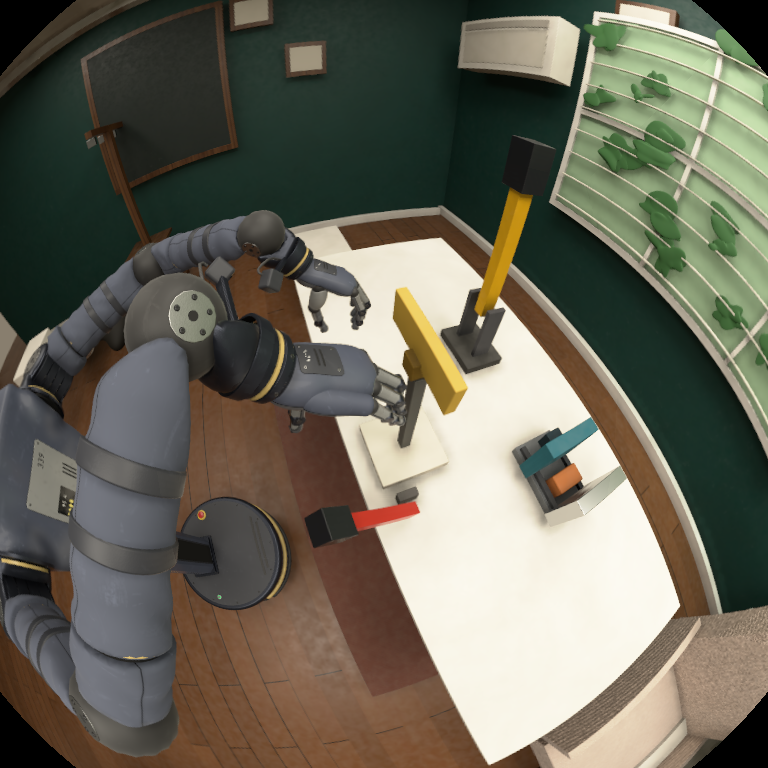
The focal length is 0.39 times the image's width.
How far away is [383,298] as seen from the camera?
3.618 ft

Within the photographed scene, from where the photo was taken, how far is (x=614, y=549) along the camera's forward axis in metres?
0.582

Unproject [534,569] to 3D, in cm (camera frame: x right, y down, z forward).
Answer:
(38.0, 46.8, 58.0)

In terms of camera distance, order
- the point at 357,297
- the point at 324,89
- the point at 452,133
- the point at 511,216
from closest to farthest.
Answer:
1. the point at 357,297
2. the point at 511,216
3. the point at 324,89
4. the point at 452,133

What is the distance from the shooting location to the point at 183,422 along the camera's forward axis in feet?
0.447

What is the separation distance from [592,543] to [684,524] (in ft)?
6.009

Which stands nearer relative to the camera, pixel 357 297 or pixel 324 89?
pixel 357 297

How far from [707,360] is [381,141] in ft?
11.275

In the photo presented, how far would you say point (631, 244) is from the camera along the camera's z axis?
127.7 cm

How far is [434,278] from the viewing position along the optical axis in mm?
1191

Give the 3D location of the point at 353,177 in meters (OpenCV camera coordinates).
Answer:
(-0.332, -2.248, 2.679)

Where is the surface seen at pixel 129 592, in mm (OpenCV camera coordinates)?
(-131, 108, 85)

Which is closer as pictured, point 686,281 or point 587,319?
point 686,281

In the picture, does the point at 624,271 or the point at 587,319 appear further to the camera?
the point at 587,319

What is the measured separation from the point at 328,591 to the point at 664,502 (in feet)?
7.581

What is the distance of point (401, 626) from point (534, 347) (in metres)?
1.359

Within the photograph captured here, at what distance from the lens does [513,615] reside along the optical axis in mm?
516

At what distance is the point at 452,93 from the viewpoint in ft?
6.737

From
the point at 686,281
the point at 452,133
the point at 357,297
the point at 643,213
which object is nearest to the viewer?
the point at 357,297

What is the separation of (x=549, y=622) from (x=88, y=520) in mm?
877

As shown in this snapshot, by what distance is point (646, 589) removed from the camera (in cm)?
48.8

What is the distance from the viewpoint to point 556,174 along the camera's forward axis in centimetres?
166.2

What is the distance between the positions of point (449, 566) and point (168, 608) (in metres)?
0.638
